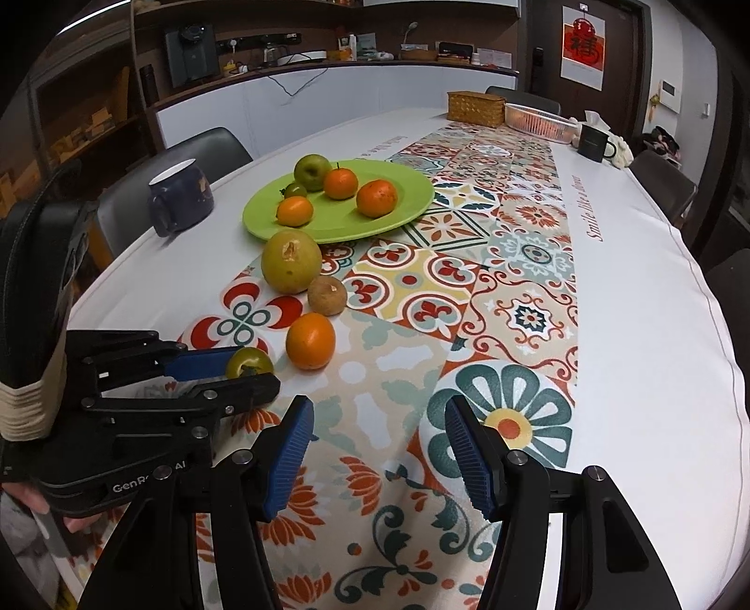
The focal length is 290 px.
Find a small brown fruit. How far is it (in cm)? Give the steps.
Pixel: (326, 293)
Edges: (308, 295), (347, 295)
Apparent span = 347 - 308 = 39 px
Actual span ≈ 2.7 cm
Depth = focal length × actual span / apparent span = 290 × 2.7 / 39 = 20.1 cm
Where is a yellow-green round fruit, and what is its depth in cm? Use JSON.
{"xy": [293, 259], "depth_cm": 19.4}
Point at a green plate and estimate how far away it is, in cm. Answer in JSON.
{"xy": [337, 221], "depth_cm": 28.6}
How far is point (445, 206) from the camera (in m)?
0.31
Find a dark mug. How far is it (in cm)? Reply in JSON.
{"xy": [181, 200], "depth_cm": 29.6}
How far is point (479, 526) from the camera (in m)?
0.11
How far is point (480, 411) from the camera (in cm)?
15.6
